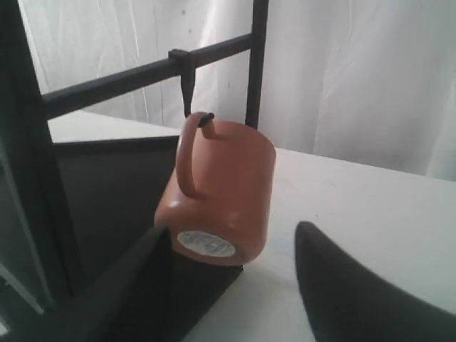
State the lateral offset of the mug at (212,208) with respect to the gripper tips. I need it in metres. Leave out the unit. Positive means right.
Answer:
-0.008
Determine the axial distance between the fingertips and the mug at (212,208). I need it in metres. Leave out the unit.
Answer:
0.122
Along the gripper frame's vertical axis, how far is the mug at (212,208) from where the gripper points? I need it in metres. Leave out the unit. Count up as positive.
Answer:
-0.051
